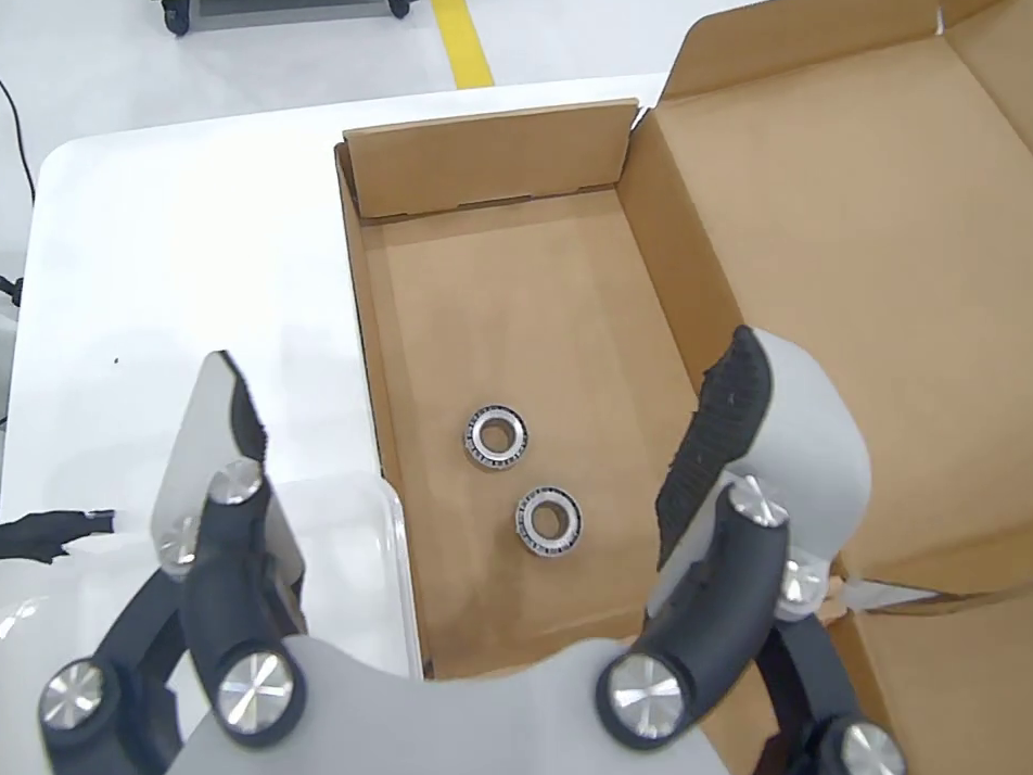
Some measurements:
the small bearing @ (547, 496) camera range = 295 millimeters
the small bearing @ (547, 496) width (real) = 38 millimeters
